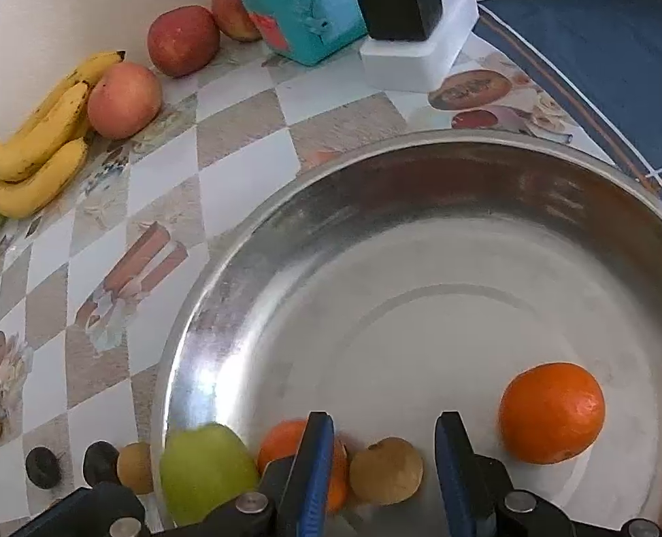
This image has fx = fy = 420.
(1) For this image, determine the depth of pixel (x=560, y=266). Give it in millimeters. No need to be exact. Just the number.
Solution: 157
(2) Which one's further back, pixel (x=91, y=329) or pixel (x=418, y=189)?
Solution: pixel (x=91, y=329)
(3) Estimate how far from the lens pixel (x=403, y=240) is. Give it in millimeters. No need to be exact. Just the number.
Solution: 189
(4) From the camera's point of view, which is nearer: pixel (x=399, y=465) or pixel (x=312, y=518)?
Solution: pixel (x=312, y=518)
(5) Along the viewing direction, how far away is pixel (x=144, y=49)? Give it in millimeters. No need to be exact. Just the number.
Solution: 401
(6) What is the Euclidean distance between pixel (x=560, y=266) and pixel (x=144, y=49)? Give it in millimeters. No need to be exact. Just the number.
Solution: 473
